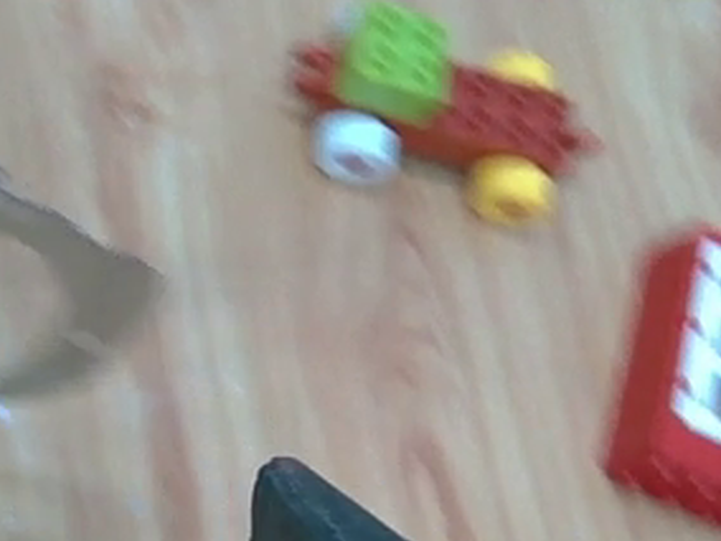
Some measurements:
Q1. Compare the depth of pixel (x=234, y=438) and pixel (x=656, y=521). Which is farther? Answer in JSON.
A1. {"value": "pixel (x=656, y=521)"}

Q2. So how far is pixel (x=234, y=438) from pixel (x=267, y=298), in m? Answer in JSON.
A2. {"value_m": 0.054}

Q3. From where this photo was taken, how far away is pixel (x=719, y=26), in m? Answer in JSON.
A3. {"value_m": 0.543}

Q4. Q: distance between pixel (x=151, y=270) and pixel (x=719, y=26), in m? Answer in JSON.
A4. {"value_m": 0.297}

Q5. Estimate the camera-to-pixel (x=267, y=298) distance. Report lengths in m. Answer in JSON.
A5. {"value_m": 0.397}

